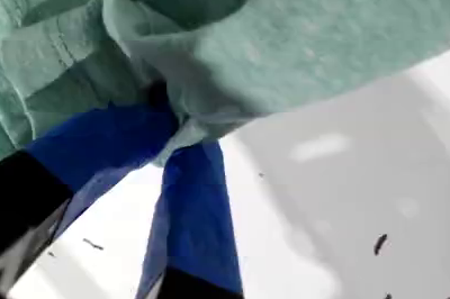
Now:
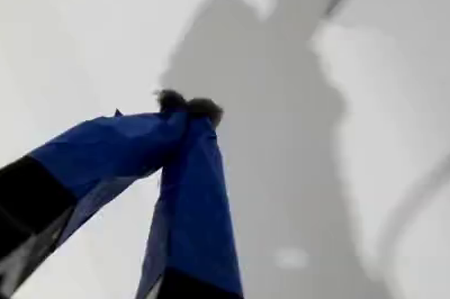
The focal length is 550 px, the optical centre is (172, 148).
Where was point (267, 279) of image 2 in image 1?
[441, 182]
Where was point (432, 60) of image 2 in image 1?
out of view
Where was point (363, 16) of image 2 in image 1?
out of view
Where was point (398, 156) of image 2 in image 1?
out of view
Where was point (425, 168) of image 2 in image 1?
out of view
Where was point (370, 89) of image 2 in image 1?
out of view
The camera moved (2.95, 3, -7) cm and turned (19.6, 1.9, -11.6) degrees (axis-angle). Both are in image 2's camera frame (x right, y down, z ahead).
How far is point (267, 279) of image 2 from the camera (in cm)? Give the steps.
In image 1: (441, 182)
Lens distortion: small
Without the rotation = (441, 182) rotated by (-19.6, -1.9, 11.6) degrees = (412, 438)
Shift in y = 438 - 279 = 159 px
Pixels from centre = 438 - 148 = 290 px
Depth = (focal length * move down - pixels from centre * move ahead) / shift = (550 * 3 - 290 * (-7)) / 159 = (1650 - (-2030)) / 159 = 3680 / 159 = 23.1 cm
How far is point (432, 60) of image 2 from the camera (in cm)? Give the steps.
In image 1: out of view, so can't triangulate
Depth by eye: about 18.4 cm
